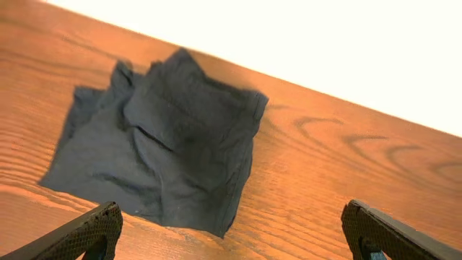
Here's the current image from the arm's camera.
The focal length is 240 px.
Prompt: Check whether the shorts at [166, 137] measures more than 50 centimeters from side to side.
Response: Nope

